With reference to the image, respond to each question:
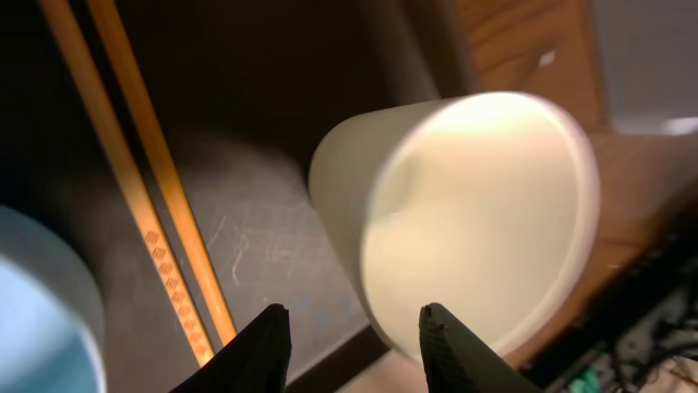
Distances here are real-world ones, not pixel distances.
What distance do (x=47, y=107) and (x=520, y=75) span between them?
8.07 inches

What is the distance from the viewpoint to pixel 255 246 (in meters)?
0.158

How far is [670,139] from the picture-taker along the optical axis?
0.811 feet

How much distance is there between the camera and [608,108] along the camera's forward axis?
215mm

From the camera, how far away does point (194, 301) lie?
154mm

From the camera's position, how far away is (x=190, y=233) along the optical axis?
0.144m

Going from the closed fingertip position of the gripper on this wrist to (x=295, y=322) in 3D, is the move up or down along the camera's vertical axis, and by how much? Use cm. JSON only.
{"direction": "down", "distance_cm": 2.8}

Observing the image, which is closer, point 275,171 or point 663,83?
point 275,171

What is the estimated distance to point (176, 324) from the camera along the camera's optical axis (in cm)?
15.5

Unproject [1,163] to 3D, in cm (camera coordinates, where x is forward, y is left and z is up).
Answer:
(11.5, 11.5, 1.1)

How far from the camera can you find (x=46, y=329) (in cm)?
13.5

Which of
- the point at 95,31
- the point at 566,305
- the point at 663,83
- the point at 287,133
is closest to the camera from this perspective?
the point at 95,31

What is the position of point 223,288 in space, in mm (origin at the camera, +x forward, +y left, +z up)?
(158, 57, -41)

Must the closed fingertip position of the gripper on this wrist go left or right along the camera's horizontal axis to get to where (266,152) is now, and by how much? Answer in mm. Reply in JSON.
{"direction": "left", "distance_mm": 34}

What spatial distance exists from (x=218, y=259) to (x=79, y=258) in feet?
0.162

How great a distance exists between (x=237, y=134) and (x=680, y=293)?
0.325m

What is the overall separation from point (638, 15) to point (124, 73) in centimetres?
23.1

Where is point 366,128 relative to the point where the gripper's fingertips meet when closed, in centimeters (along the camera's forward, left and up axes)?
(1.3, -0.6, 5.5)

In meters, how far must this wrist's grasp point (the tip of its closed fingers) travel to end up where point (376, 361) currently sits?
0.120

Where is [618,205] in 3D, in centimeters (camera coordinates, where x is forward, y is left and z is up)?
(24.7, -18.8, -0.6)

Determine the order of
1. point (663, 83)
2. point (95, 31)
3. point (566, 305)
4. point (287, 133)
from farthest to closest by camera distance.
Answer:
point (566, 305) > point (663, 83) > point (287, 133) > point (95, 31)

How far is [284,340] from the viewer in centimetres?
9.1

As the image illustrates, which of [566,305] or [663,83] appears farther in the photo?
[566,305]

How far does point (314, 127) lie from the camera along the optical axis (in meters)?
0.152

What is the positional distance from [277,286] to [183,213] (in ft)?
0.178

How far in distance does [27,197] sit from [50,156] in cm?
1.6
